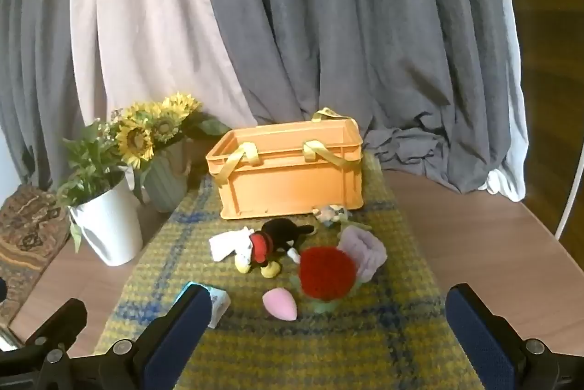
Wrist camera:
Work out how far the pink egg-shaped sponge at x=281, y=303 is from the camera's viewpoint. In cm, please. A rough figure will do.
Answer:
approx. 34 centimetres
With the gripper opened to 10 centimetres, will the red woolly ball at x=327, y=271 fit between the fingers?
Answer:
yes
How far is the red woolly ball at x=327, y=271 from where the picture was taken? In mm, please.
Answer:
approx. 351 millimetres
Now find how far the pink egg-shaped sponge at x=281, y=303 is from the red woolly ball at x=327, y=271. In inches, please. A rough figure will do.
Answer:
approx. 3 inches
